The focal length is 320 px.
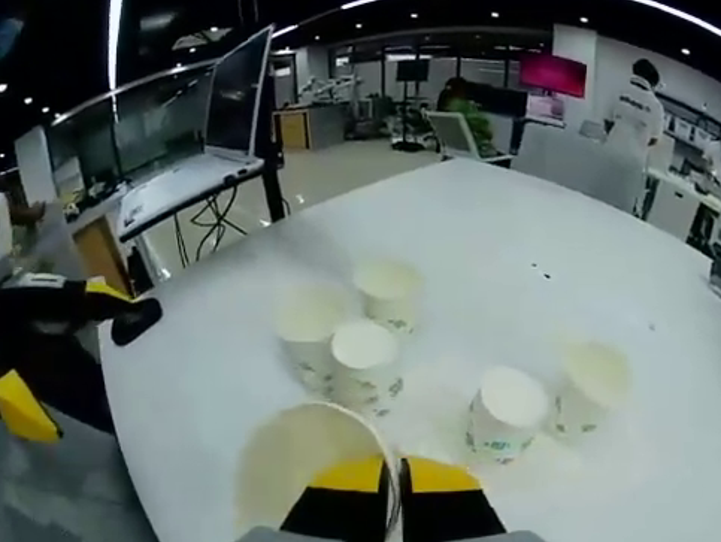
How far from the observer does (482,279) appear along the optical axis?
44.1 cm

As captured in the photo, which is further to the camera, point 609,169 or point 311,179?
point 311,179

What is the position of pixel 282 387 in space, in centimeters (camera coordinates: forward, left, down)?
(30.5, 8.3, 12.0)

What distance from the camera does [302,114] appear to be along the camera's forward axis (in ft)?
13.86

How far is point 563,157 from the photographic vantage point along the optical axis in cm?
82.9

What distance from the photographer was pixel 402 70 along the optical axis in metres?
3.43

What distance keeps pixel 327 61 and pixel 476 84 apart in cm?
319.7

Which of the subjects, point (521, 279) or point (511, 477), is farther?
point (521, 279)

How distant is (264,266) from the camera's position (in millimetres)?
509

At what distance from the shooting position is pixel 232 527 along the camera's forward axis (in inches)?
7.01

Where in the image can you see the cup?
[305, 459]

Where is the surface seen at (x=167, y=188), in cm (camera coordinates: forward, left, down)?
(49.2, 36.0, -16.0)

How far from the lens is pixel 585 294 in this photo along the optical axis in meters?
0.40

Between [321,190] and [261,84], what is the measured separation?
8.147 feet

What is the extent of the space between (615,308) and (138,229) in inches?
29.13

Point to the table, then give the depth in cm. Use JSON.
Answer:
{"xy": [511, 250], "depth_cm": 51.2}

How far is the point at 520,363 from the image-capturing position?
0.30 metres

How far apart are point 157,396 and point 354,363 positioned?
26.2 centimetres
